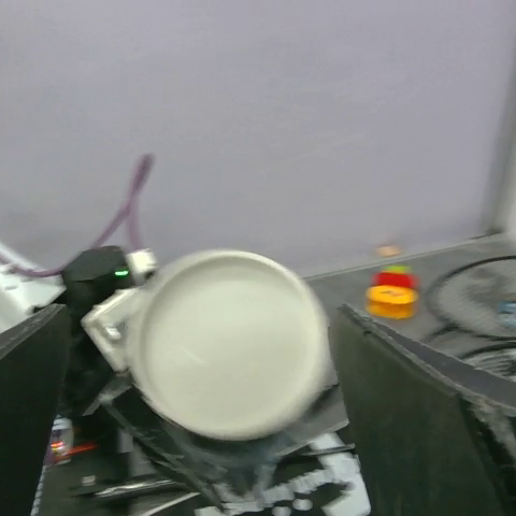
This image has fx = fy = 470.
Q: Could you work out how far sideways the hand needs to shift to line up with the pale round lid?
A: 1.0 centimeters to the right
